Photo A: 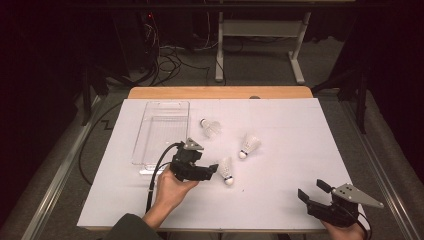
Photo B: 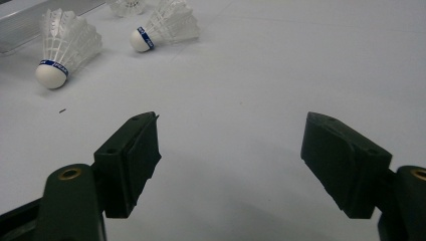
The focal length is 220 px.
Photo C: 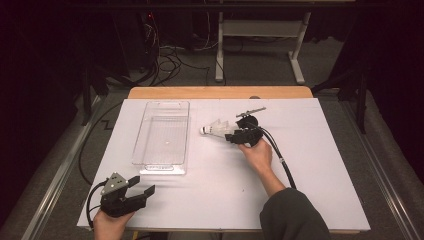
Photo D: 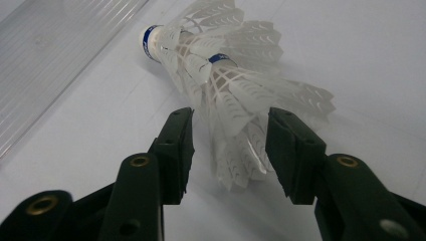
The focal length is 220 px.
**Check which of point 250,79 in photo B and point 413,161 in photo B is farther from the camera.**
point 250,79 in photo B

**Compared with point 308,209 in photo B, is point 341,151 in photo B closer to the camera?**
yes

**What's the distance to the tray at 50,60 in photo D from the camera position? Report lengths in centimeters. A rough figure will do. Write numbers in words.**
twenty centimetres

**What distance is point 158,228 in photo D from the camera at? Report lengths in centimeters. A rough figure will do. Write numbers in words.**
five centimetres

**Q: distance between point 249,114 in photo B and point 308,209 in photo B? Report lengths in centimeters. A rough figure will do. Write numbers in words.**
eight centimetres

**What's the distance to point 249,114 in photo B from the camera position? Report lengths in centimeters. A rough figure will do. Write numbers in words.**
eighteen centimetres

